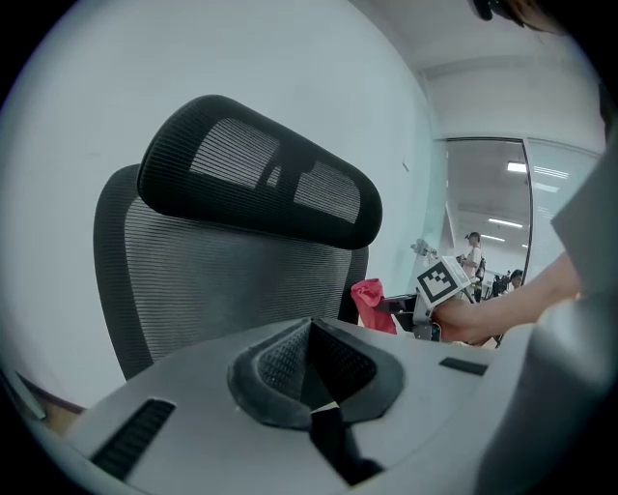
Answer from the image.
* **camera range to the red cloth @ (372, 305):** 11.8 inches
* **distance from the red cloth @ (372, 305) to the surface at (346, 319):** 3.6 inches
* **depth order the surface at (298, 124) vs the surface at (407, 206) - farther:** The surface at (407, 206)
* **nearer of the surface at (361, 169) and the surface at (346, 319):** The surface at (346, 319)
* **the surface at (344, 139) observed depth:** 15.2 inches
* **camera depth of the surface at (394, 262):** 27.9 inches
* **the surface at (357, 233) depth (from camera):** 10.3 inches
